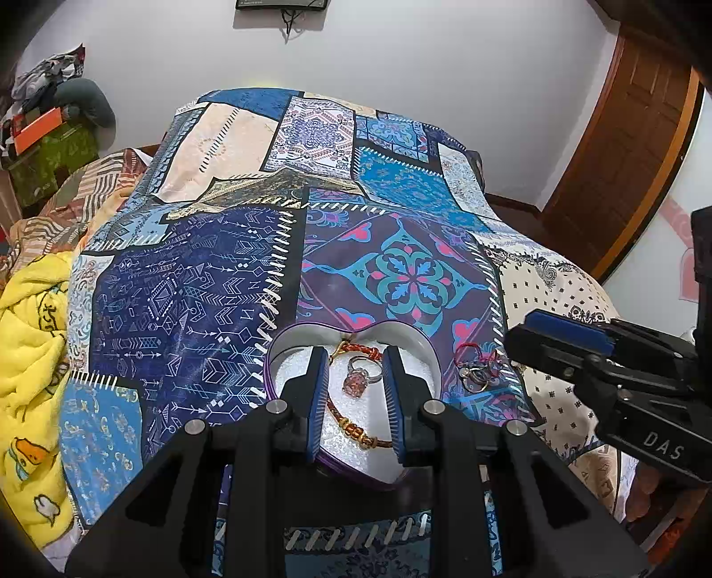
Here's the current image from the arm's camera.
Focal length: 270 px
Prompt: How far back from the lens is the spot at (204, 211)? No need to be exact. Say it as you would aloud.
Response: Two hundred forty-five millimetres.

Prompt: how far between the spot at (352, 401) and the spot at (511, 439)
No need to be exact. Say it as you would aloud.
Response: Ninety millimetres.

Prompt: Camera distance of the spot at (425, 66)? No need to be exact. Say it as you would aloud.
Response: One thousand twenty-two millimetres.

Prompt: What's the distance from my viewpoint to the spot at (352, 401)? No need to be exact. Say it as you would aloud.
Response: One hundred thirty-five millimetres.

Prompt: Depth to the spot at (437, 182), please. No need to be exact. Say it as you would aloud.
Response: Five hundred seventy-five millimetres.

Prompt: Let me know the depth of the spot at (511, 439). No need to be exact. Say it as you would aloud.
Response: Sixty millimetres.

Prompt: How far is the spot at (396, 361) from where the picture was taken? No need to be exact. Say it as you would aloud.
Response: One hundred six millimetres.

